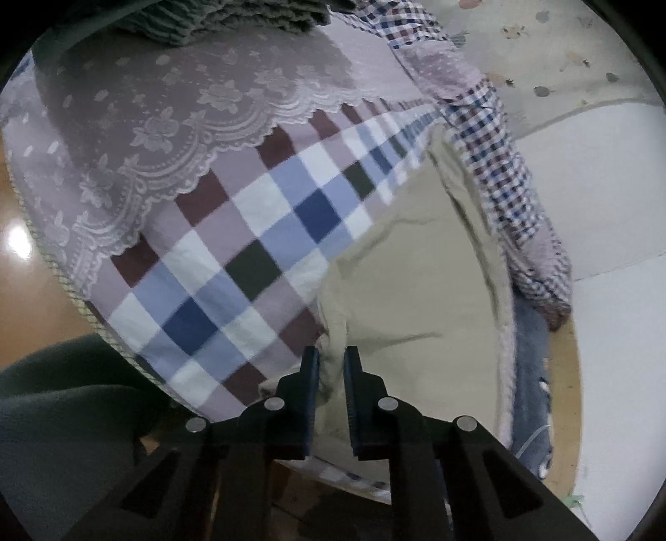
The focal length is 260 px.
Estimate depth: the khaki garment at pixel (417, 292). In meters, please. Digits only. 0.213
Find the depth of the spot at pixel (138, 253). In meters, please. Digits only. 0.098
Please tell me the depth of the spot at pixel (267, 74) as seen from the camera. In meters, please. Digits only. 0.128
I want to know how far the spot at pixel (131, 293) is from the camera. In meters, please. Digits only. 0.095
Can you tell me whether the spot at pixel (467, 346) or the spot at pixel (197, 423) is closer to the camera? spot at pixel (197, 423)
